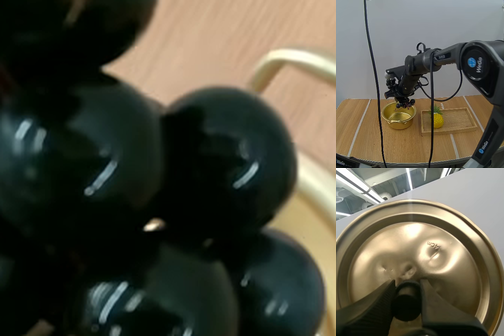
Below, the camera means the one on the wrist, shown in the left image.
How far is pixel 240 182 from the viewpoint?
3.30 inches

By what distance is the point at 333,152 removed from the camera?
0.839 ft

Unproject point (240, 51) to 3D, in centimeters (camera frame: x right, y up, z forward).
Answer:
(3.5, 5.6, 27.9)

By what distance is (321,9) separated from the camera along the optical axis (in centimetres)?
28.1

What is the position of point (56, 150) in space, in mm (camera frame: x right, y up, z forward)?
(-14, 2, 74)

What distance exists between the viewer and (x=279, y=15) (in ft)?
0.928

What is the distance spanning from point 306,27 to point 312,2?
0.015m

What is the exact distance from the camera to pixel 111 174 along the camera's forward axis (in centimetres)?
7.6

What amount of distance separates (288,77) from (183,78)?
5.0 centimetres

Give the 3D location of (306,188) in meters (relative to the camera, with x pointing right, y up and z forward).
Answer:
(0.043, -0.006, 0.177)

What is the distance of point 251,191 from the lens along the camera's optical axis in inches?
3.32

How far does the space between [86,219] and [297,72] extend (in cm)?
21.5

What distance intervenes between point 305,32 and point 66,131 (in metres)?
0.227

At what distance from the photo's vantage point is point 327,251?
6.82 inches

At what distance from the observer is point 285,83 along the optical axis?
270 mm

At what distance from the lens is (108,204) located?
7.6 centimetres
